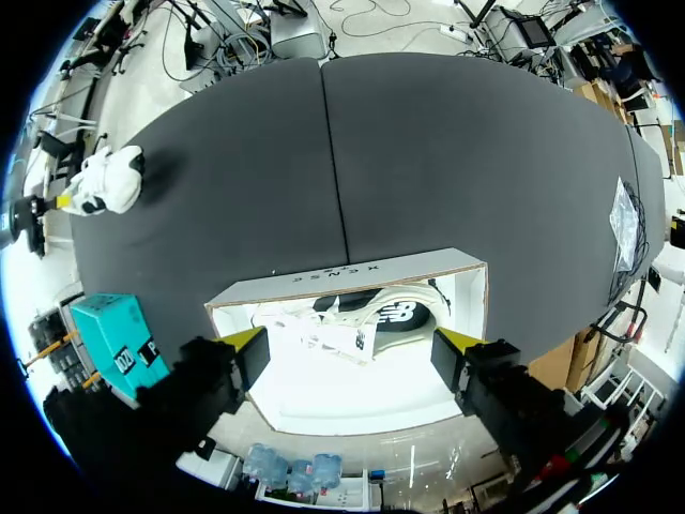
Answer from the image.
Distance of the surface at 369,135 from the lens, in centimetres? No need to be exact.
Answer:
Depth: 31 centimetres.
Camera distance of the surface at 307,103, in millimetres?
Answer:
302 millimetres from the camera.
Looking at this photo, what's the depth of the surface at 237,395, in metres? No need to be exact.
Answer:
Estimated at 0.07 metres.
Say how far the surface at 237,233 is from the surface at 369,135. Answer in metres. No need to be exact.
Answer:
Roughly 0.27 metres in a straight line.
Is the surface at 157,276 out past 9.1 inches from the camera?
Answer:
Yep
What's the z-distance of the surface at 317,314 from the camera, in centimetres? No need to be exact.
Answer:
27 centimetres, roughly.
